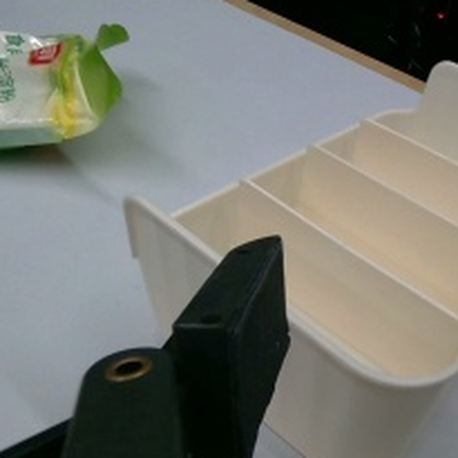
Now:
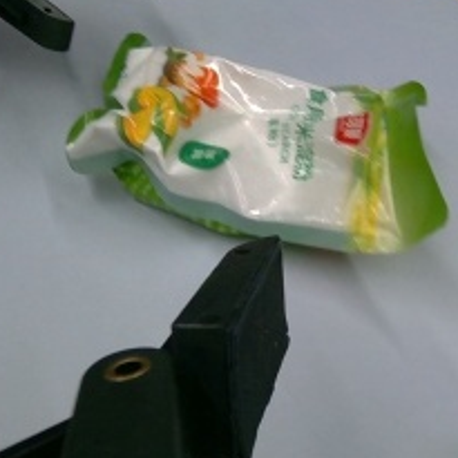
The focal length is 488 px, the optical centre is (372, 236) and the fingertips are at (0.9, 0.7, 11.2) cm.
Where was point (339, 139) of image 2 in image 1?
[32, 63]
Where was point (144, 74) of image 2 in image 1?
out of view
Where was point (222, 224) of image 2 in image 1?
out of view
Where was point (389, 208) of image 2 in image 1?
[84, 102]
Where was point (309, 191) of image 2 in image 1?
[11, 106]
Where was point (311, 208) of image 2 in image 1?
[13, 116]
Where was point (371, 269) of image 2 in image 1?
[89, 161]
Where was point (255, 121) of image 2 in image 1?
out of view
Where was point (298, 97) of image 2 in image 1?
out of view
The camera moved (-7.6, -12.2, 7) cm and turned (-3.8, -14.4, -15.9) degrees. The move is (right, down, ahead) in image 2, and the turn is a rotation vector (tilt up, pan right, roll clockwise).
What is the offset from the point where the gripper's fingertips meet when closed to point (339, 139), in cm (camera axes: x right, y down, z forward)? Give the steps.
Match in image 1: (32, 63)
Lens distortion: small
Without the rotation = (32, 63) rotated by (3.8, 14.4, 15.9) degrees = (238, -16)
Parallax in y = -16 - 139 = -155 px
Pixels from centre = -16 - 236 = -252 px
Depth = (focal length * move down - pixels from centre * move ahead) / parallax = (488 * (-12.2) - (-252) * 7) / (-155) = (-5953.6 - (-1764)) / (-155) = -4189.6 / (-155) = 27.0 cm
Right of the camera = (x - centre x) * depth / focal length = (339 - 372) * 27.0 / 488 = -1.8 cm
Down from the camera = (y - centre y) * depth / focal length = (139 - 236) * 27.0 / 488 = -5.4 cm
Offset = (right, down, depth) - fingertips = (-1.8, -5.4, 27.0) - (0.9, 0.7, 11.2) = (-2.7, -6.1, 15.8) cm
Between the fingers? no
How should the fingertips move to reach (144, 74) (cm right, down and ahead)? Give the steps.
Match in image 1: out of view, so can't triangulate
Depth ~ 26.4 cm
Right of the camera ~ -12.5 cm
Down from the camera ~ -8.8 cm
Offset = (right, down, depth) - fingertips = (-12.5, -8.8, 26.4) - (0.9, 0.7, 11.2) = (-13.4, -9.5, 15.2) cm
Between the fingers? no
